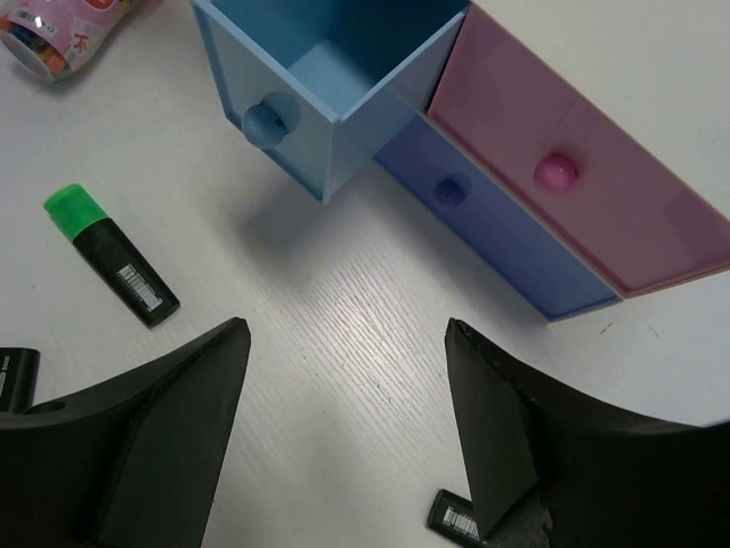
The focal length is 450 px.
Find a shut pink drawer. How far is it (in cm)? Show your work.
Position in the image: (570, 183)
Endpoints: (449, 62), (698, 277)
Size in pixels = sqrt((698 - 449)^2 + (277 - 62)^2) = 329 px
Physical size ≈ 14.8 cm
Depth = focal length * physical size / size in pixels = 450 * 14.8 / 329 = 20.2 cm
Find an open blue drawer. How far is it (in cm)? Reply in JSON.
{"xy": [331, 69], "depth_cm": 24.7}
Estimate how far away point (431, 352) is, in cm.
30.1
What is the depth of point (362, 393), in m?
0.29
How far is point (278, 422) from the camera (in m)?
0.28
